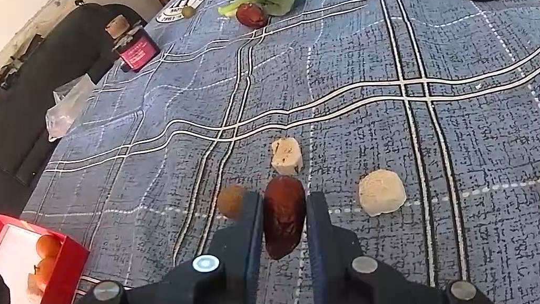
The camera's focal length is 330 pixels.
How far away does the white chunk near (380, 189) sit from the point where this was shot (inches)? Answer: 6.3
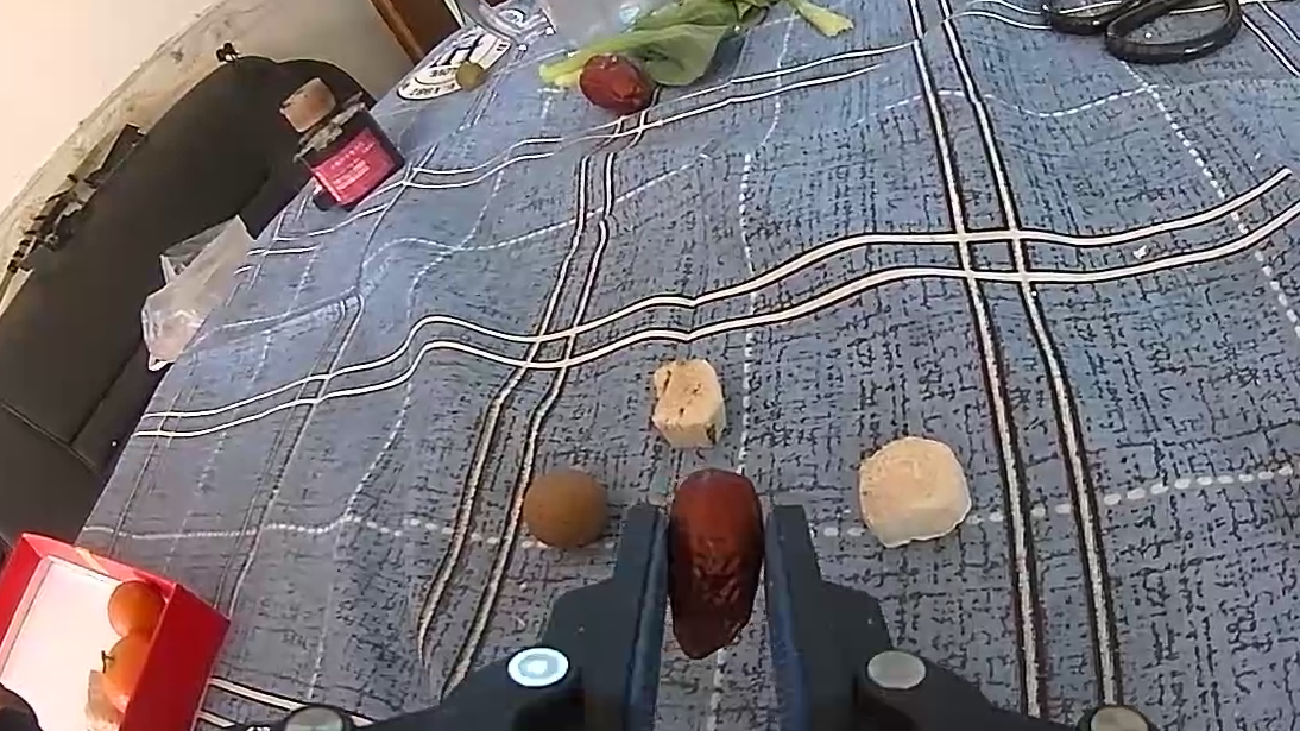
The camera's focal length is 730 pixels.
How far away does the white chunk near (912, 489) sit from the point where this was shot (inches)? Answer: 6.0
